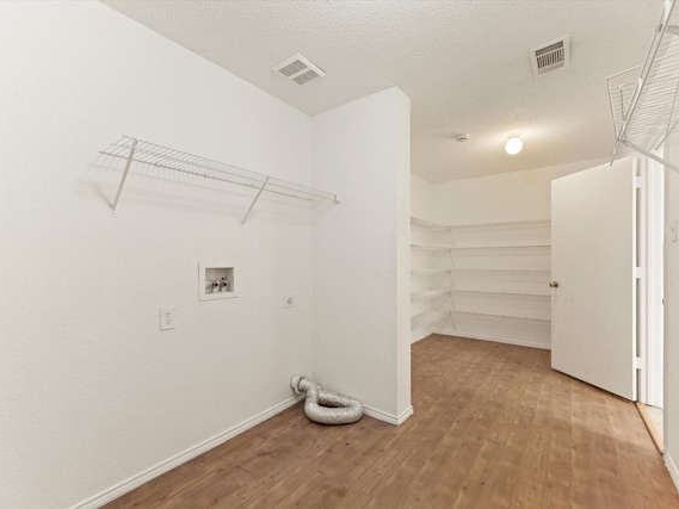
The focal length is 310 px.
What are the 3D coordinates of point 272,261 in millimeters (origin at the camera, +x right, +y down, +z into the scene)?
(-499, 52, 2379)

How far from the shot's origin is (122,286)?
1.62 meters

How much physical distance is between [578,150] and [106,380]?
15.5ft

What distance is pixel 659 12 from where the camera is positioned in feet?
5.13

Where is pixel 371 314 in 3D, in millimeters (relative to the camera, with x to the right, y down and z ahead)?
(242, 442, 2335)

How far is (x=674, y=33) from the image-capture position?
2.38 ft

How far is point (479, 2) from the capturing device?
1527mm

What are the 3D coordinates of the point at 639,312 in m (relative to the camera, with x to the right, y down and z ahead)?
(2.52, 0.49, 2.60)

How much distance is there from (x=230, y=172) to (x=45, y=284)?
1096 mm

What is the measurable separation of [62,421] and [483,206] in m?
4.89

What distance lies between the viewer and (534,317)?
4170mm

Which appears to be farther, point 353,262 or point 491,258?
point 491,258

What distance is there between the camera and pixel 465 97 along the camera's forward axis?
94.5 inches

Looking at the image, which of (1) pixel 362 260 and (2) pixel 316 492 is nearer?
(2) pixel 316 492

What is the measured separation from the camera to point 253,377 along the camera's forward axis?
223cm

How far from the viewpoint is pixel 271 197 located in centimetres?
237

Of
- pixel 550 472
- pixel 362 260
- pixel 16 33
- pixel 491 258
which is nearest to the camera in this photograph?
pixel 16 33

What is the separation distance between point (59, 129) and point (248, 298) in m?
1.32

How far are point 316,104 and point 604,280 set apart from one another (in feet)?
9.70

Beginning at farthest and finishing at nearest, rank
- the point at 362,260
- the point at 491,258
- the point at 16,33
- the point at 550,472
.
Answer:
the point at 491,258 → the point at 362,260 → the point at 550,472 → the point at 16,33

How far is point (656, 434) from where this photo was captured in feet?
6.63

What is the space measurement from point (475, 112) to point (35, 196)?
293cm

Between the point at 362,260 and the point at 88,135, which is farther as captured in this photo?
the point at 362,260
